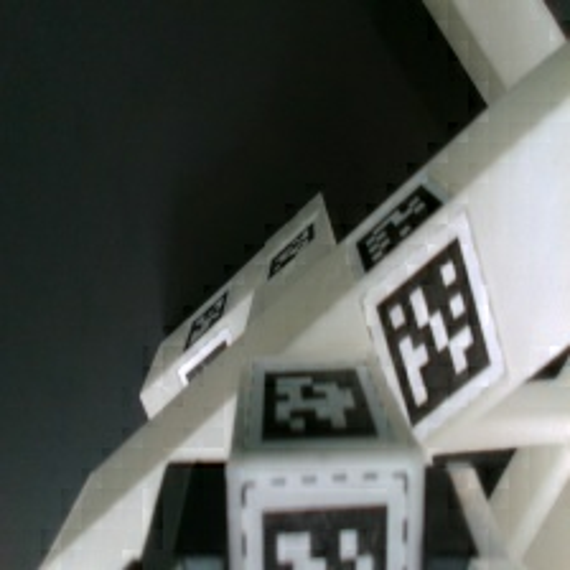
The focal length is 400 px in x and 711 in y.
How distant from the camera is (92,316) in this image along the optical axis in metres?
0.201

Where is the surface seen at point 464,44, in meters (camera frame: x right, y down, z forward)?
(0.065, -0.049, 0.150)

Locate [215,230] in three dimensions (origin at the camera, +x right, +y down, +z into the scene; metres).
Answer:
(-0.035, -0.013, 0.191)

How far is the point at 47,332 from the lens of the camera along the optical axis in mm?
204

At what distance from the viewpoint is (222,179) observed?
0.187m

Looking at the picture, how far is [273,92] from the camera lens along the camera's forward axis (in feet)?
0.591

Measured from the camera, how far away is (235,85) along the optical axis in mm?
181

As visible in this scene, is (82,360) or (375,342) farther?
(82,360)

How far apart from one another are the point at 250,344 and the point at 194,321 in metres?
0.060

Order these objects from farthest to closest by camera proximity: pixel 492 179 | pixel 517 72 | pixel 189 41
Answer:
pixel 189 41 > pixel 517 72 > pixel 492 179

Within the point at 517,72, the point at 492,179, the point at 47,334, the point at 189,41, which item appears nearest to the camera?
the point at 492,179

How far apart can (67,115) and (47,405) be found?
0.086m

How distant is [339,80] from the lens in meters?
0.177

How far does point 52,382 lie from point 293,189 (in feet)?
0.448

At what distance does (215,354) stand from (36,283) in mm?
108

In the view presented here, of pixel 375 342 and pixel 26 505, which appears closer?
pixel 375 342

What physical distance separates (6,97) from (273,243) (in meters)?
0.131

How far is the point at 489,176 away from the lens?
0.092 meters

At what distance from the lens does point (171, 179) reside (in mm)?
189

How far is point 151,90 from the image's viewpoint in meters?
0.184

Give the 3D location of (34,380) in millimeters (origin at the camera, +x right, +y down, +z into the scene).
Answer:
(-131, 29, 208)

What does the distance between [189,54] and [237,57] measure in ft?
0.072

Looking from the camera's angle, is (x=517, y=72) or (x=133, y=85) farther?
(x=133, y=85)
